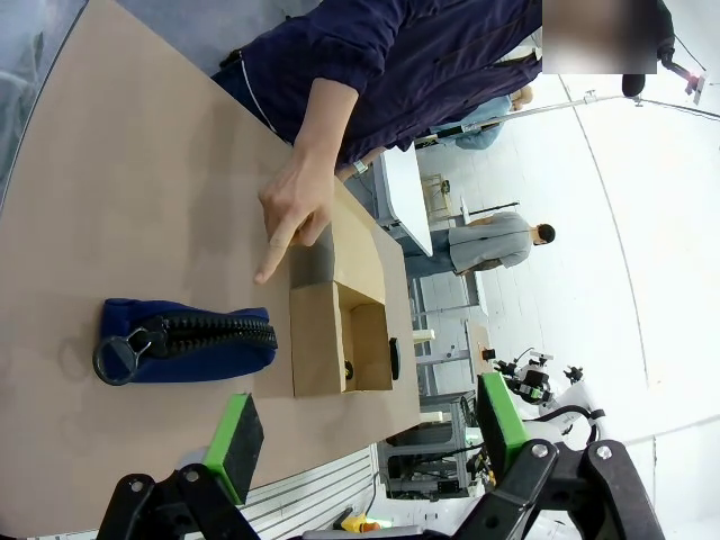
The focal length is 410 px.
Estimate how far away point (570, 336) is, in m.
3.874
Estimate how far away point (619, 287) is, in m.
3.725
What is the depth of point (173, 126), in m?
0.473
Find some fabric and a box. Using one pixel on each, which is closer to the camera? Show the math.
Fabric: pixel (503, 239), depth: about 319.3 cm
Box: pixel (335, 326), depth: about 63.4 cm
Comparison: 63.4 < 319.3
Answer: box
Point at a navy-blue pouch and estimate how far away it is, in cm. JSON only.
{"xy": [153, 340], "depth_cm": 31.6}
